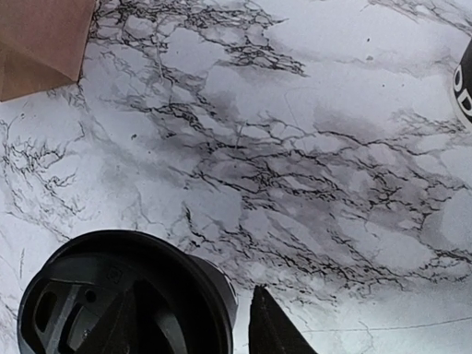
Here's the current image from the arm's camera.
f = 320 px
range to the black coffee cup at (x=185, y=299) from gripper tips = 0.4 cm.
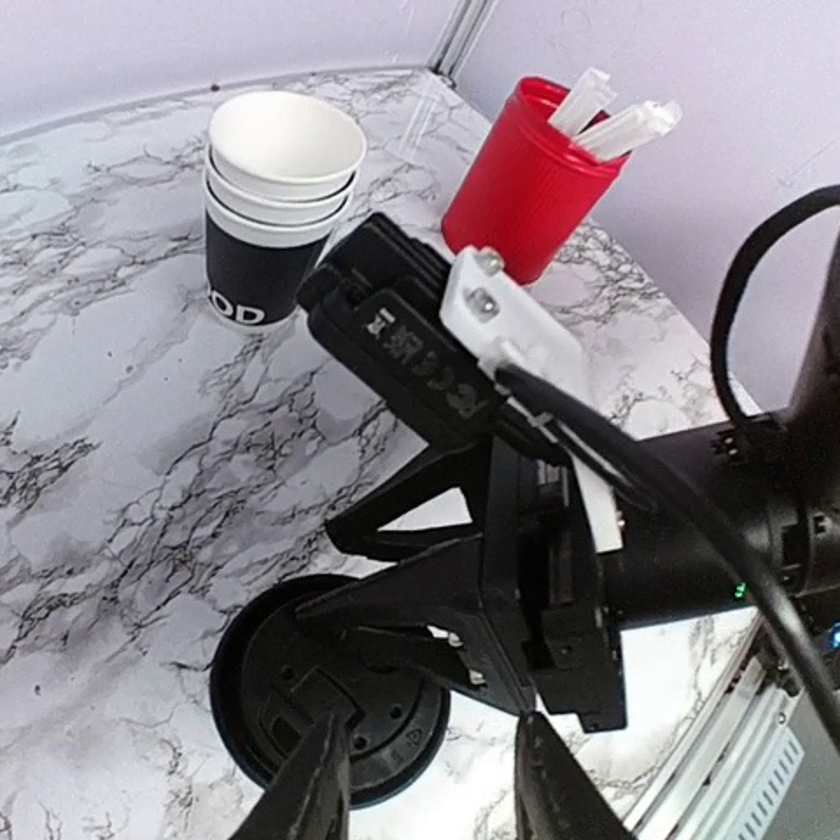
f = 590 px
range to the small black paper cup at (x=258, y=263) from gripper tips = 28.7 cm.
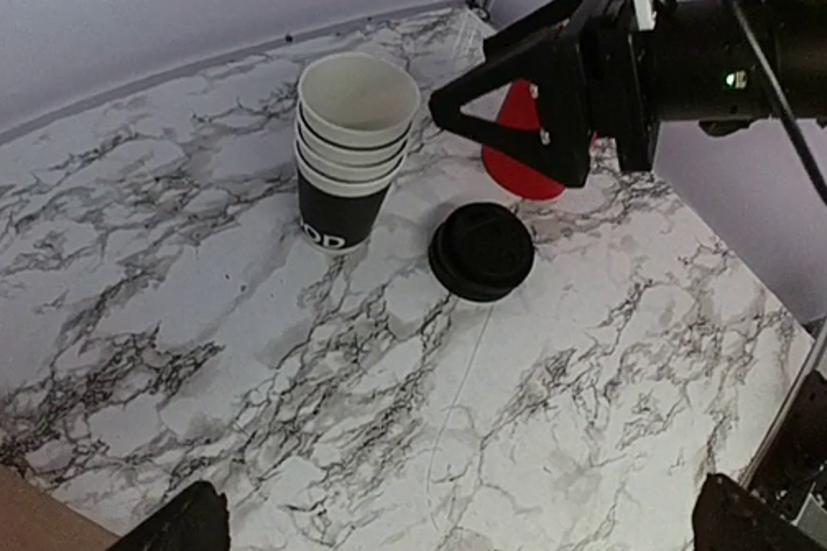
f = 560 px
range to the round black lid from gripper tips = 39.2 cm.
